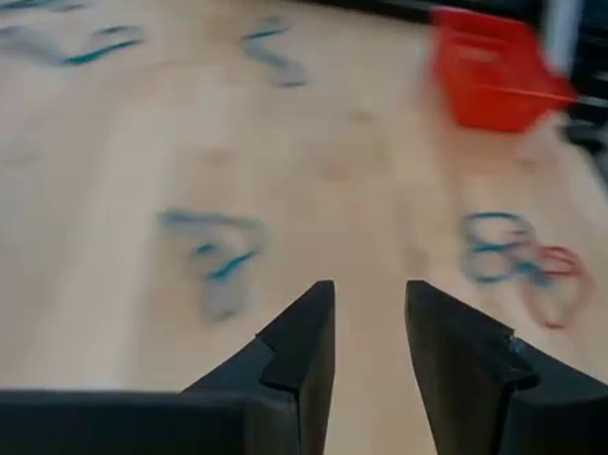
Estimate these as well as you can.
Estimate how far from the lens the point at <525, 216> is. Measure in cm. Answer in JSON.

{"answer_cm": 38.3}

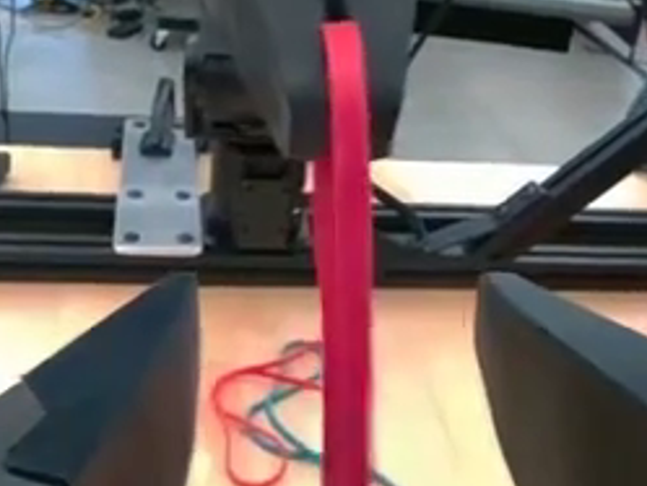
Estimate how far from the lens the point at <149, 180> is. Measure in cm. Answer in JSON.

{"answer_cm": 53.1}

